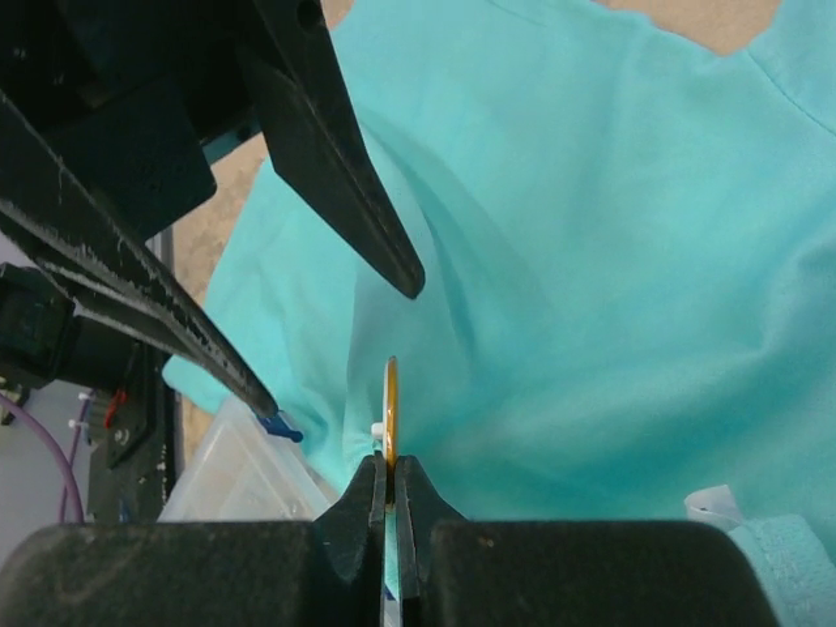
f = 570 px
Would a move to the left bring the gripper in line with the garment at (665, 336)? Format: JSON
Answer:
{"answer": false}
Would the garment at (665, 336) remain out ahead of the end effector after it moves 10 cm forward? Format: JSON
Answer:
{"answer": false}
